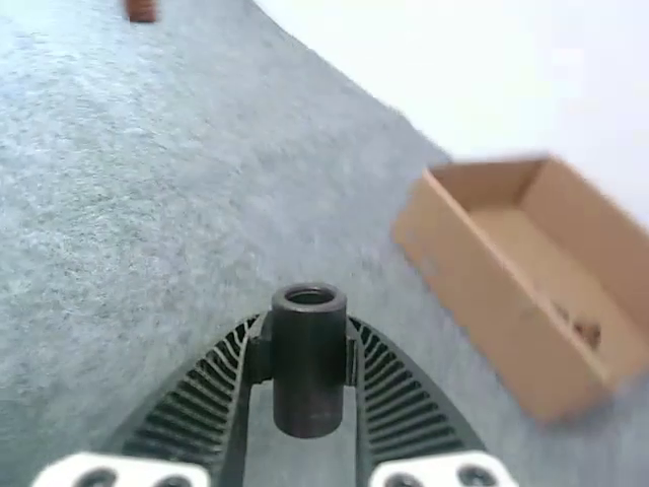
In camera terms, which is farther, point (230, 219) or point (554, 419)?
point (230, 219)

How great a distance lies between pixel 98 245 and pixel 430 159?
34.6 cm

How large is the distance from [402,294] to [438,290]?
30mm

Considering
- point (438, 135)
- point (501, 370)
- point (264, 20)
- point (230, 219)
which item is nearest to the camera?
point (501, 370)

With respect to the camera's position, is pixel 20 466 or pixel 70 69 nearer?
pixel 20 466

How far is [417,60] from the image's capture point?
0.521 meters

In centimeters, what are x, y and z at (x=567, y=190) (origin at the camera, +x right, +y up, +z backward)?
(22.5, 5.2, -44.3)

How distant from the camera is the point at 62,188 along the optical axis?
1.059 ft

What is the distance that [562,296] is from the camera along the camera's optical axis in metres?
0.409

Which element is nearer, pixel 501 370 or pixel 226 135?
pixel 501 370

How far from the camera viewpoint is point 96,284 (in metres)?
0.280

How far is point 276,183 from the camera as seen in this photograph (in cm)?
39.7

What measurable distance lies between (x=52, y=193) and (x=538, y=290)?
1.289 feet

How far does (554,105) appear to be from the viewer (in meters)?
0.441

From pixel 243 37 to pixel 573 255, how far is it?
17.97 inches

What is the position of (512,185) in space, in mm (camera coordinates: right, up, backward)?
(177, 58, -456)

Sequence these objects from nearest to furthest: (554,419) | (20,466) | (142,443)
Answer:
(142,443), (20,466), (554,419)

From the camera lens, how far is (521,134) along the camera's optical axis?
47.0 centimetres

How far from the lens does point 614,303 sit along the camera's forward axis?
425 mm

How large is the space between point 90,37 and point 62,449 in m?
0.417

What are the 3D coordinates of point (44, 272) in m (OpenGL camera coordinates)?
(-0.173, -0.017, -0.274)

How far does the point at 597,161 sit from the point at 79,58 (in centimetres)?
50.0

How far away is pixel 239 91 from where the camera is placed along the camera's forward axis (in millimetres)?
481
